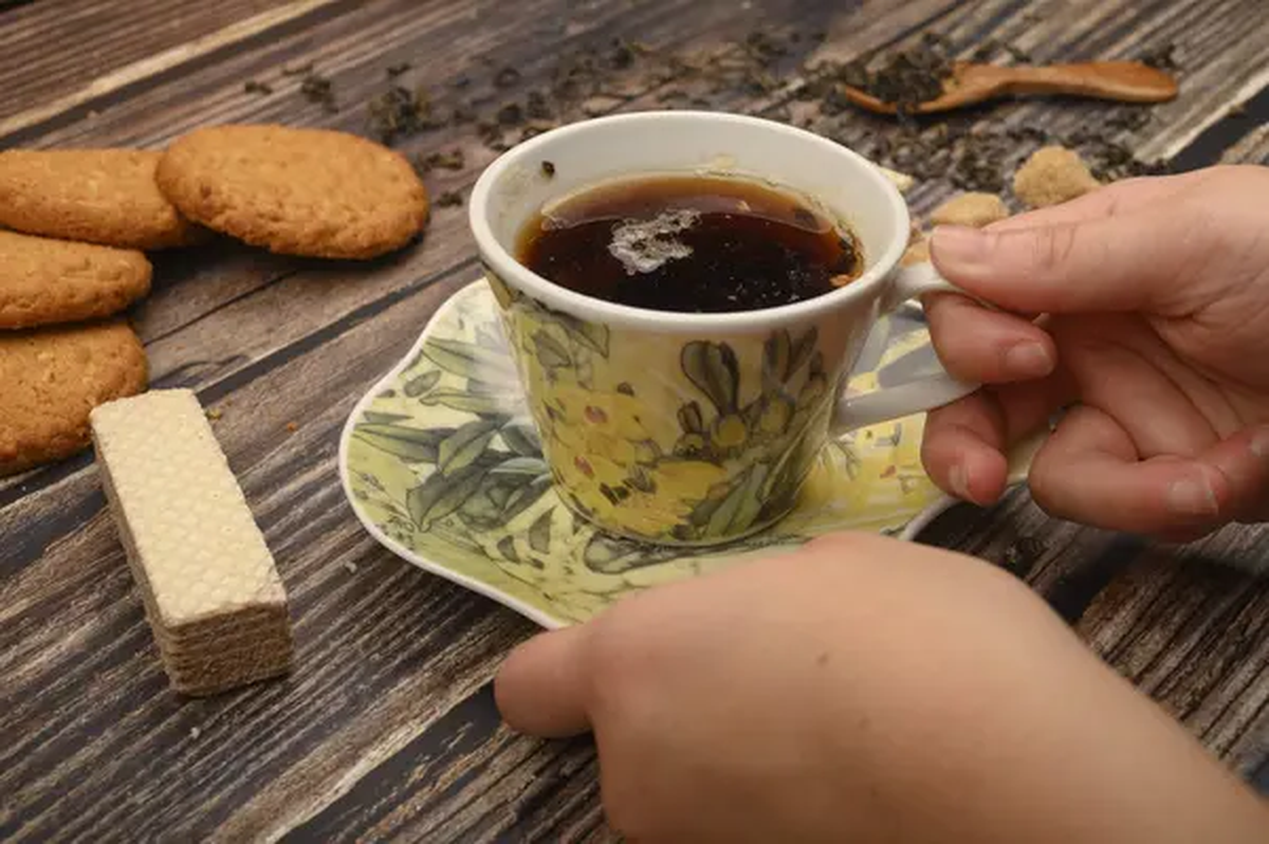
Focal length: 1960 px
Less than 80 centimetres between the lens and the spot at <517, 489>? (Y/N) Y.
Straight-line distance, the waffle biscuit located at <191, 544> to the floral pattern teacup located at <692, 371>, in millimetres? ~103 millimetres.
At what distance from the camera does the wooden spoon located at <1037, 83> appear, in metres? ~0.585 metres.
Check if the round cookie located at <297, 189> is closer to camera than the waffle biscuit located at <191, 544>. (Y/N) N.
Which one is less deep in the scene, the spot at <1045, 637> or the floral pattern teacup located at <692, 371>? The spot at <1045, 637>.
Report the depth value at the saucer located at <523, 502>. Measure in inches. ~16.0 inches.
